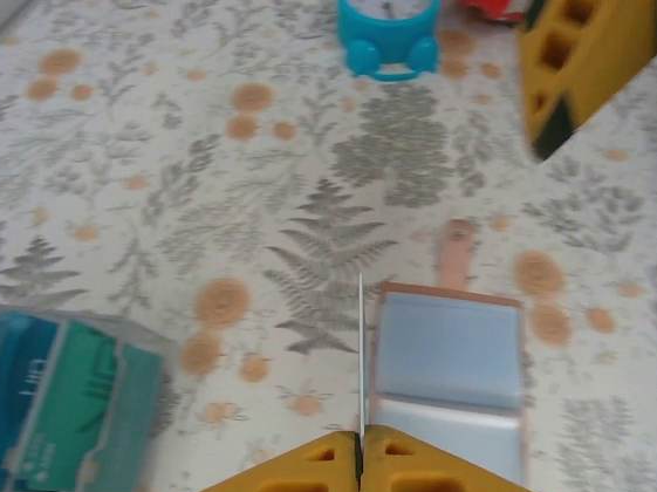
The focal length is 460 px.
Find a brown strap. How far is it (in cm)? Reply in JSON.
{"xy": [456, 248], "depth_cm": 36.2}
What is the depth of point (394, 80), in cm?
45.3
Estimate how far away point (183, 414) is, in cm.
29.8
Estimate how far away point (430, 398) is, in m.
0.300
